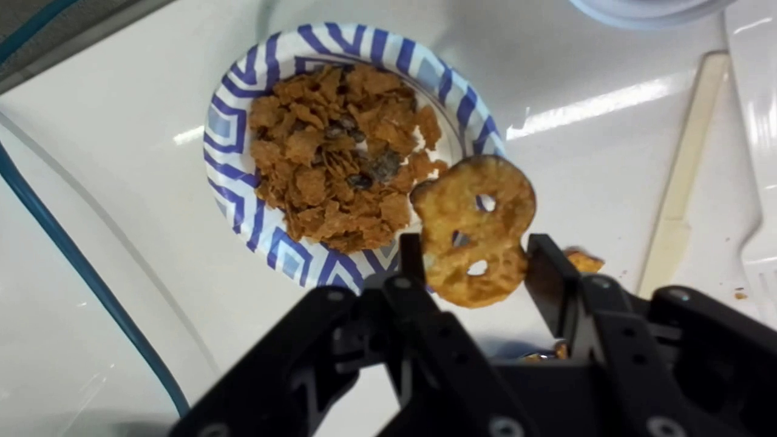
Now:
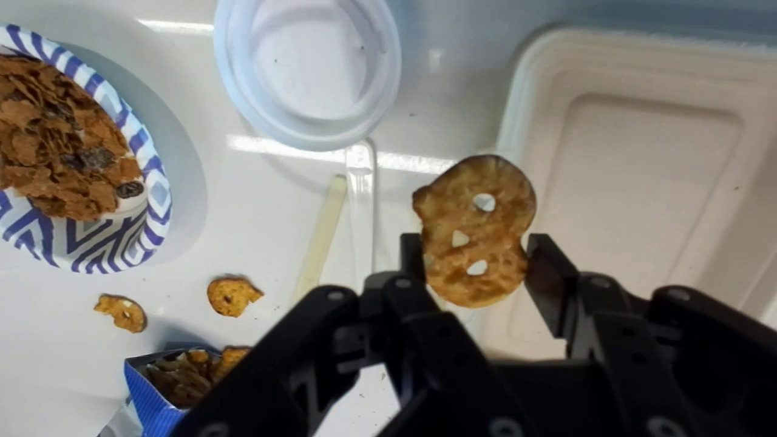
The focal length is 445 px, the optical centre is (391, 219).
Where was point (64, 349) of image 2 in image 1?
[365, 402]
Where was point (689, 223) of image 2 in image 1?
out of view
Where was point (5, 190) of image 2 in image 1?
[300, 242]
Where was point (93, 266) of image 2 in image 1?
hidden
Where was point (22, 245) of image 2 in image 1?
hidden
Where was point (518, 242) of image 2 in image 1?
moved
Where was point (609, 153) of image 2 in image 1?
out of view
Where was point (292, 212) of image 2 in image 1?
[640, 136]
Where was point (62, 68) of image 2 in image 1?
[367, 48]
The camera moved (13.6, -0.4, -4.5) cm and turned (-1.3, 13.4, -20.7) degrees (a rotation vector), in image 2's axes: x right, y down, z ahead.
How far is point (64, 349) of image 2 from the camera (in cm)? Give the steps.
Same point in image 1: (365, 402)
Lens distortion: small
Without the rotation = (365, 402) rotated by (1.3, -13.4, 20.7) degrees = (194, 360)
Shift in x = 194 − 64 = 130 px
Pixels from centre = 194 − 391 = -197 px
Depth = (focal length × move right − pixels from centre × move ahead) / shift = (445 × 13.6 − (-197) × (-4.5)) / 130 = (6052 − 886.5) / 130 = 5165.5 / 130 = 39.7 cm
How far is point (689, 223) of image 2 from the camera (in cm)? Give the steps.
Same point in image 1: out of view, so can't triangulate
Depth ≈ 23.1 cm
